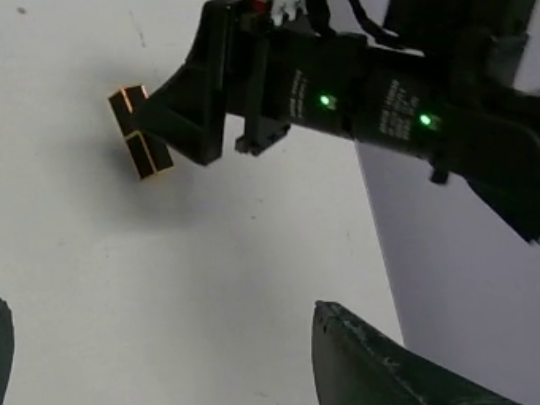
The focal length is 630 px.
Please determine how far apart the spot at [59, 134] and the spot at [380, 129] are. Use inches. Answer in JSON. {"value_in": 9.4}
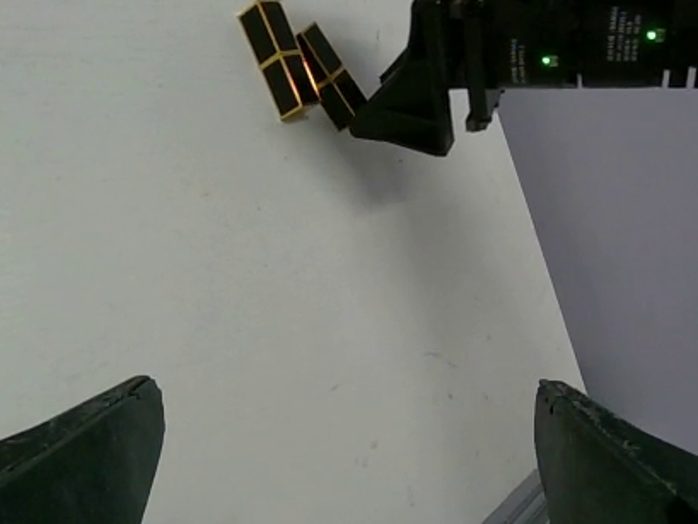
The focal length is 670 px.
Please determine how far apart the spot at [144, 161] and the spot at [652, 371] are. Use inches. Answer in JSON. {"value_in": 22.8}
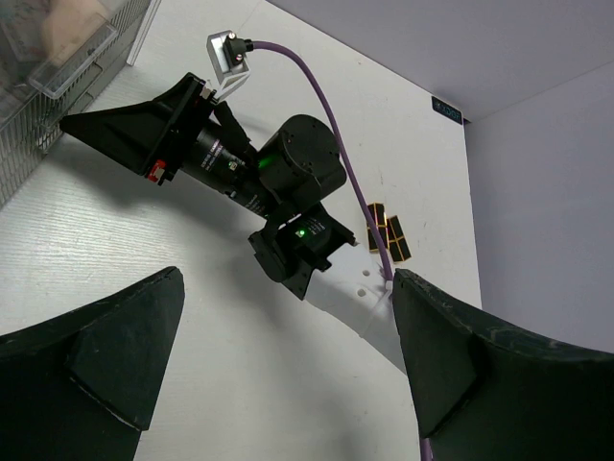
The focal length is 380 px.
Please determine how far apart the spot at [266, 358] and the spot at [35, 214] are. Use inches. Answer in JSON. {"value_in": 11.2}
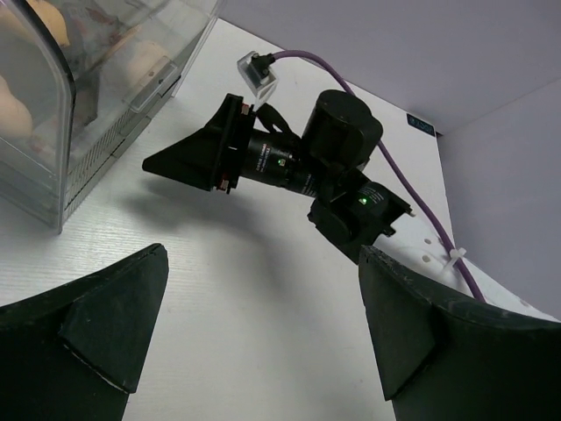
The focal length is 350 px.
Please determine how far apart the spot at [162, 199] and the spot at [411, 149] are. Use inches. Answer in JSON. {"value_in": 23.7}
